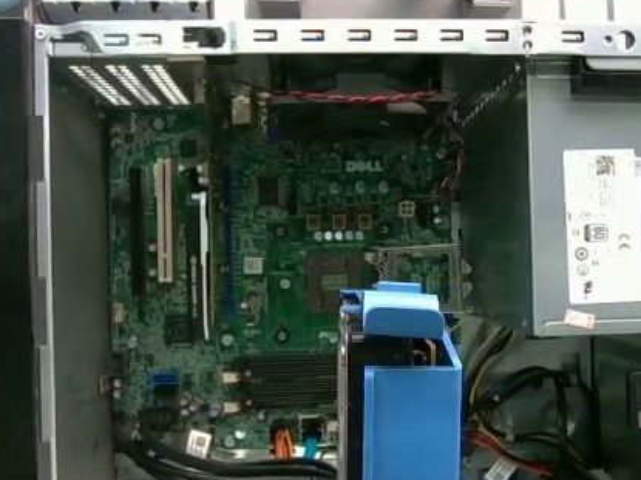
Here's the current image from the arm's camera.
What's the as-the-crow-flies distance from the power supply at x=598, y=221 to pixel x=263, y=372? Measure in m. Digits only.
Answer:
0.245
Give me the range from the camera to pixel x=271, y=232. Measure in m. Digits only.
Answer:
0.441
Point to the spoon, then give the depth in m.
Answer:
Spoon not found
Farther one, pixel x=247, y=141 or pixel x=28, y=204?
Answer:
pixel x=247, y=141
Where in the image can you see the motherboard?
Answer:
x=275, y=236
